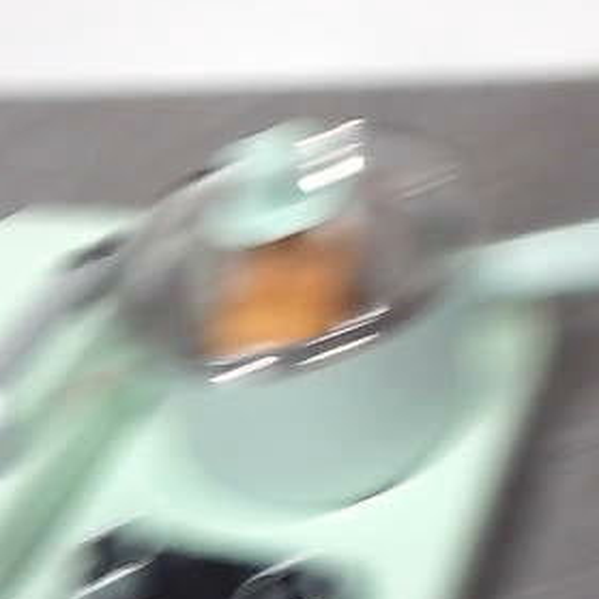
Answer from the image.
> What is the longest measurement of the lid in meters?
About 0.153 m
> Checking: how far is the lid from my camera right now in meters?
About 0.405 m
